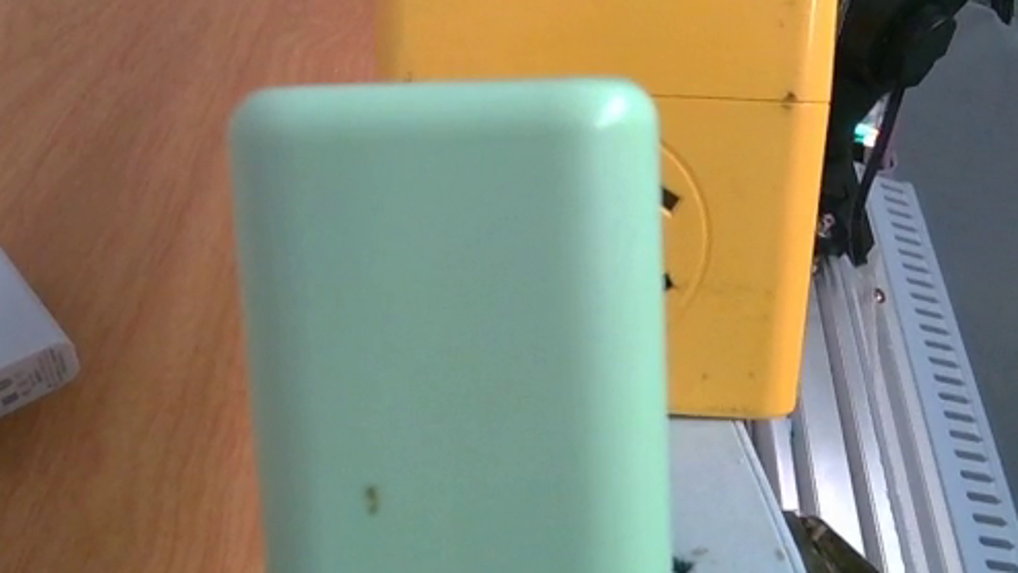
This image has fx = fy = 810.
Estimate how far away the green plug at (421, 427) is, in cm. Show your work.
Real size ≈ 3.2 cm
Edge pixels: (256, 433), (666, 420)
Size in pixels = √((666 − 256)² + (433 − 420)²) = 410 px
Depth = focal length × real size / size in pixels = 810 × 3.2 / 410 = 6.3 cm
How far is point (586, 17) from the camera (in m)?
0.099
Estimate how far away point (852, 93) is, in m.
0.438
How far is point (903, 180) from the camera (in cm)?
52.9
